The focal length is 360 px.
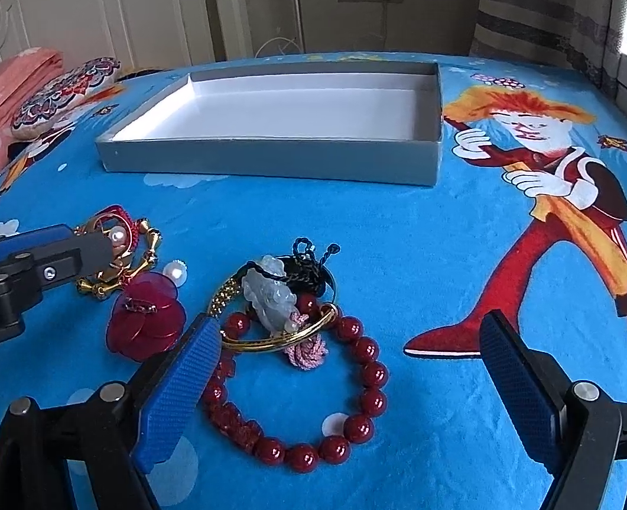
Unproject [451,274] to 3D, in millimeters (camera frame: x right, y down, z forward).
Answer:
(68, 10, 173)

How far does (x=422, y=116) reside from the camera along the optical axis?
28.5 cm

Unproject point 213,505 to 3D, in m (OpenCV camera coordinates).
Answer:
(-0.041, 0.096, 0.112)

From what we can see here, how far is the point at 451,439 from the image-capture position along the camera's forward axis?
0.119 metres

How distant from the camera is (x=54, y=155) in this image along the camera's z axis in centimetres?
36.7

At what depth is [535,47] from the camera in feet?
1.561

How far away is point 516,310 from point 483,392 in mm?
46

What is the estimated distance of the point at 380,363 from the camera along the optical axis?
0.138 m

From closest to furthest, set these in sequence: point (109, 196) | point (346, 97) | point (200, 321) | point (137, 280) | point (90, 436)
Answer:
point (90, 436) < point (200, 321) < point (137, 280) < point (109, 196) < point (346, 97)

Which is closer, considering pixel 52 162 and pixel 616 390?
pixel 616 390

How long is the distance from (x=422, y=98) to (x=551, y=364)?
295mm

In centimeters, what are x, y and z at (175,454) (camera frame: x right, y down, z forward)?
(-5.9, 8.3, 12.8)

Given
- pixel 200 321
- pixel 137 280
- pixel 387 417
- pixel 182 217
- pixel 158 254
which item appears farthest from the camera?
pixel 182 217

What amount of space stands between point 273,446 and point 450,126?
26.8 centimetres

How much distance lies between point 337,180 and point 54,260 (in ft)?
0.583

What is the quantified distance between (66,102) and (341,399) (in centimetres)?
93.2

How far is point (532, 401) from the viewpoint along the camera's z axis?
71mm

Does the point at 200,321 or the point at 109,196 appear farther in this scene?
the point at 109,196

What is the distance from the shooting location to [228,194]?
244 mm

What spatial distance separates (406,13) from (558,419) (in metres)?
0.984

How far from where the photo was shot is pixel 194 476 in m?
0.121

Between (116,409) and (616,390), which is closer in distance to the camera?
(116,409)

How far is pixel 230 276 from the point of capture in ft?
0.630
